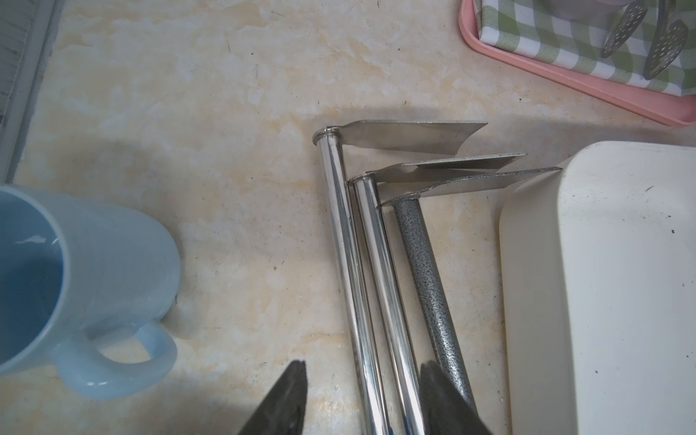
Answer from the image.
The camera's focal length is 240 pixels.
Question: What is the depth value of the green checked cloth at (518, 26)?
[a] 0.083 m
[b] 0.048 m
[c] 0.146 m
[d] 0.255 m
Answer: [d] 0.255 m

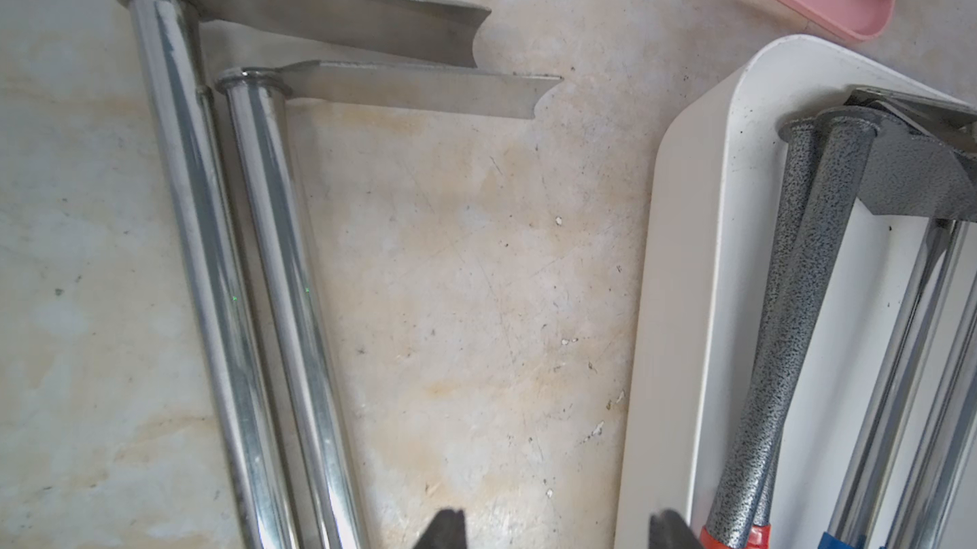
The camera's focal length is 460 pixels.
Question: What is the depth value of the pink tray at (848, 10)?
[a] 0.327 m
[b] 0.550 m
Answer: [a] 0.327 m

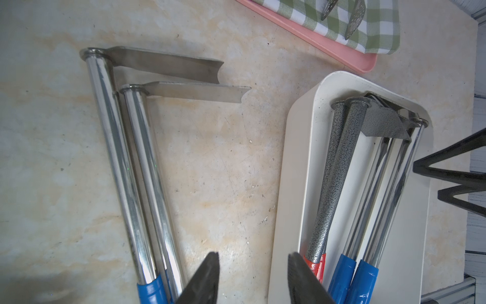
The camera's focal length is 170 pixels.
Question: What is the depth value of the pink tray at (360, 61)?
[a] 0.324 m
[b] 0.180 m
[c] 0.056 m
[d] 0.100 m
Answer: [a] 0.324 m

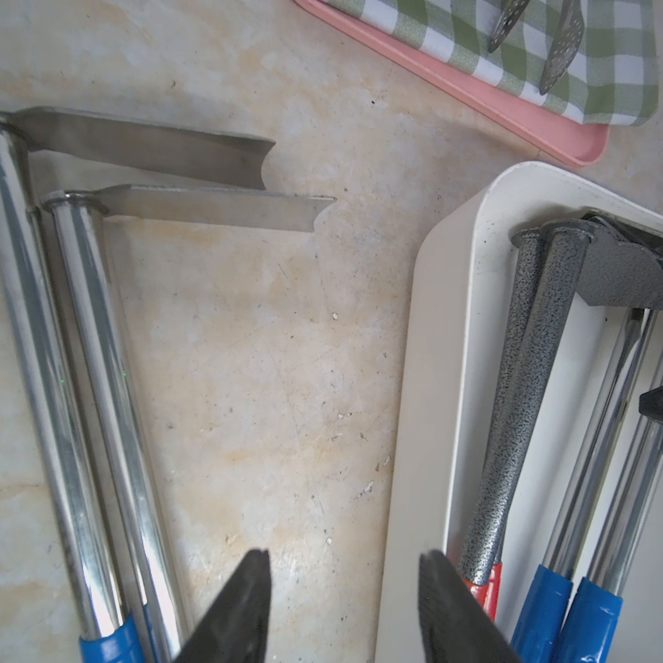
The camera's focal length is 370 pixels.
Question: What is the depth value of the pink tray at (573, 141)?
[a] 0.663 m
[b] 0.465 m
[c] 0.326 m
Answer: [c] 0.326 m

